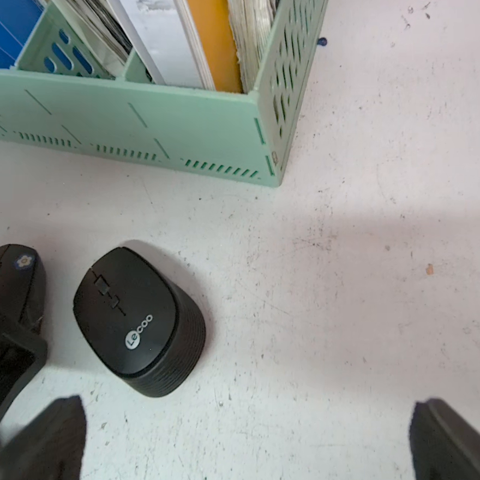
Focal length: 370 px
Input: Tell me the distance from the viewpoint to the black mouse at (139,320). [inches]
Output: 8.5 inches
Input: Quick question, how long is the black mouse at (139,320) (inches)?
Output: 3.6 inches
